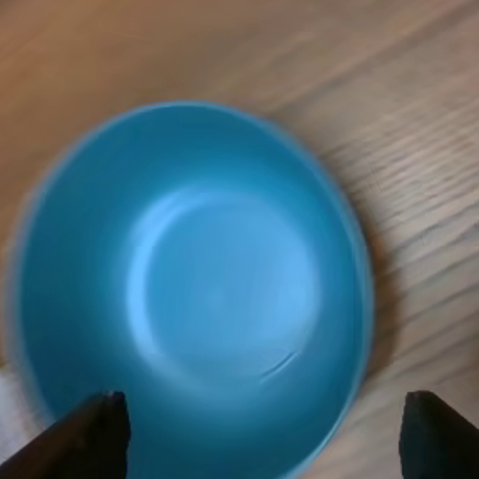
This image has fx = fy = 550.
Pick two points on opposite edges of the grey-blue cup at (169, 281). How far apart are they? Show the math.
Real size ≈ 16.9 cm
Endpoints: (44, 182), (342, 418)
Size in pixels = √((342 - 44)² + (418 - 182)²) = 380 px
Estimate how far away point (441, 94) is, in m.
0.252
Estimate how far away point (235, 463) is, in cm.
24.4
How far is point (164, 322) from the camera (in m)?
0.282
